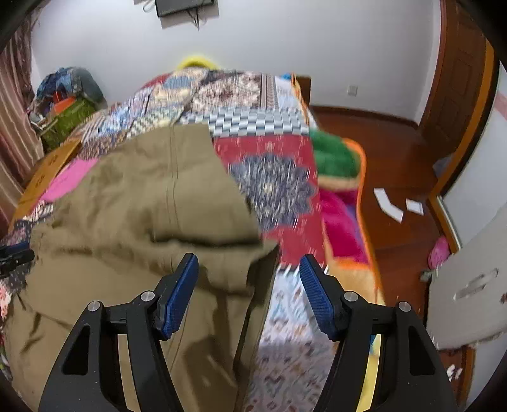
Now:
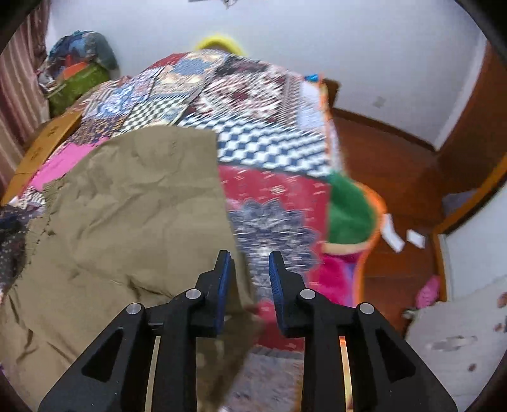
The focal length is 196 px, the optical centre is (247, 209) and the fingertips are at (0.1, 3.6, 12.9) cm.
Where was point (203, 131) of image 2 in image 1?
[200, 123]
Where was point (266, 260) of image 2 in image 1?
[270, 196]
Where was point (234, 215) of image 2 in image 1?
[236, 168]
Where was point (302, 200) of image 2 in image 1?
[291, 150]
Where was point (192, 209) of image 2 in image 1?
[197, 174]
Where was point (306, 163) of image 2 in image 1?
[290, 127]
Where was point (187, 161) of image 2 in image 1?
[187, 143]
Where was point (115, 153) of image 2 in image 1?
[122, 156]
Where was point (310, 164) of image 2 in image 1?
[293, 127]
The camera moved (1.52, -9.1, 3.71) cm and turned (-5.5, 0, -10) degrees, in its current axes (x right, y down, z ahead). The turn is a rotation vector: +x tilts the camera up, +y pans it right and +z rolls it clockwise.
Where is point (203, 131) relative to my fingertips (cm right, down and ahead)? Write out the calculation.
In image 1: (200, 123)
Lens distortion: too large to triangulate
Depth ≈ 26.9 cm
Right of the camera ≈ -6.6 cm
Down from the camera ≈ -11.5 cm
From the fingertips = (right, down, depth) - fingertips = (-6.6, -11.5, 26.9) - (0.1, 3.6, 12.9) = (-6.7, -15.1, 14.0) cm
Would the fingertips close on that exact spot? no
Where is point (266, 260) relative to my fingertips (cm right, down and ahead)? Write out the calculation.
In image 1: (270, 196)
Lens distortion: small
With the camera's turn undone = (270, 196) rotated by (5.5, 0, 10) degrees = (274, 181)
Disparity in y = 181 - 260 = -79 px
Pixels from centre = 181 - 209 = -28 px
Depth = (focal length × move down - pixels from centre × move ahead) / disparity = (196 × (-9.1) - (-28) × 3.71) / (-79) = (-1783.6 - (-103.88)) / (-79) = -1679.72 / (-79) = 21.3 cm
Right of the camera = (x - centre x) × depth / focal length = (266 - 247) × 21.3 / 196 = 2.1 cm
Down from the camera = (y - centre y) × depth / focal length = (260 - 209) × 21.3 / 196 = 5.5 cm
From the fingertips = (right, down, depth) - fingertips = (2.1, 5.5, 21.3) - (0.1, 3.6, 12.9) = (2.0, 1.9, 8.4) cm
Would the fingertips close on that exact spot? no
